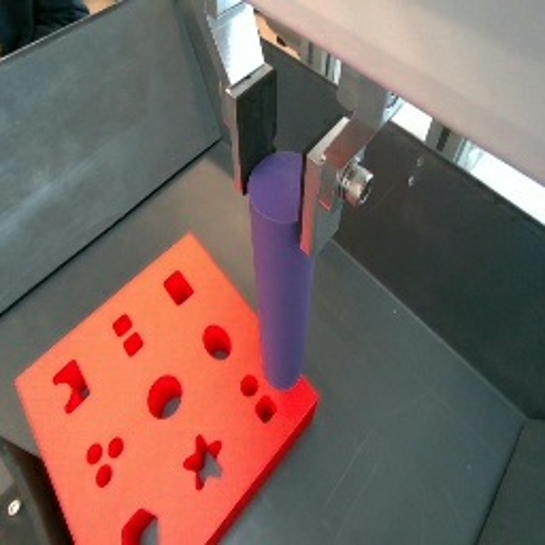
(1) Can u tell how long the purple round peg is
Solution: ~13.9 centimeters
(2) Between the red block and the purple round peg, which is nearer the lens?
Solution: The purple round peg
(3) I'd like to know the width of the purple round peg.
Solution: ~2.7 centimeters
